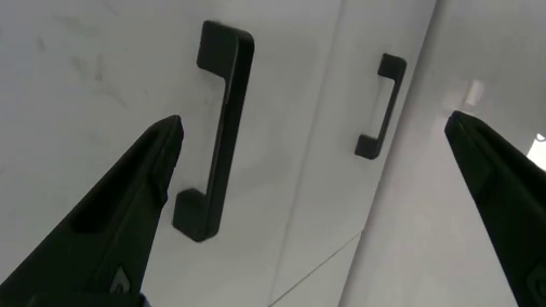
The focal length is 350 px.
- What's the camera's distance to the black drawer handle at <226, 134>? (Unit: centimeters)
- 18.0 cm
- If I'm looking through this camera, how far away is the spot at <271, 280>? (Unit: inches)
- 11.9 in
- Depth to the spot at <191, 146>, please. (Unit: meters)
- 0.182 m
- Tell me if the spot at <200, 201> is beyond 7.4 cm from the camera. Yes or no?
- yes
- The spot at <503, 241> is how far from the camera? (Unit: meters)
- 0.095 m
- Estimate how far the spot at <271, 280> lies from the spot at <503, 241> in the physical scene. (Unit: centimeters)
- 23.2 cm
